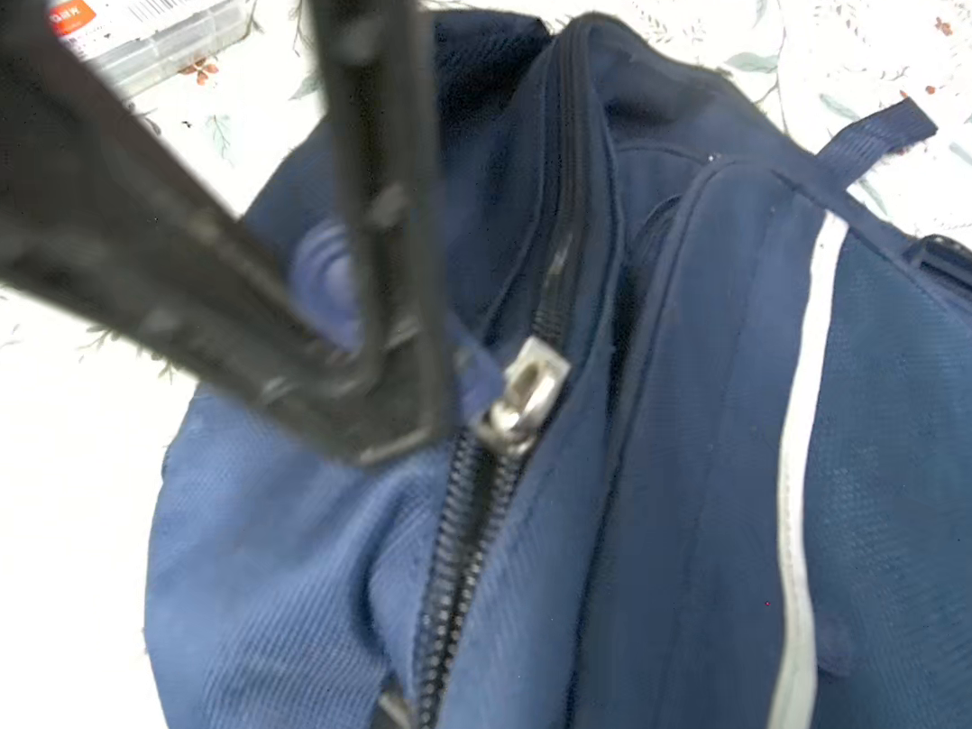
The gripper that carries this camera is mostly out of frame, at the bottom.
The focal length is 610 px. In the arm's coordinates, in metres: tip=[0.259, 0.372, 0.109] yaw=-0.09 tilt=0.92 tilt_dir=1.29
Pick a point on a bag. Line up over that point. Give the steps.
Bag: pixel (893, 507)
Where the gripper would land: (357, 685)
Gap right in the image ≈ 0.122 m
Gap up in the image ≈ 0.038 m
Image right, in the arm's axes = (cos(yaw), sin(yaw)) = (cos(-0.09), sin(-0.09)) = (0.996, -0.090)
Image up, in the arm's axes = (-sin(yaw), cos(yaw)) = (0.090, 0.996)
Move = gap right × image right + gap up × image up = 0.122 × (0.996, -0.090) + 0.038 × (0.090, 0.996) = (0.125, 0.027) m
Target = tip + move = (0.259, 0.372) + (0.125, 0.027) = (0.384, 0.399) m
Distance to move = √(0.125² + 0.027²) = 0.128 m
Lined up before moving (within 0.02 m)? 0.128 ≥ 0.02, so no
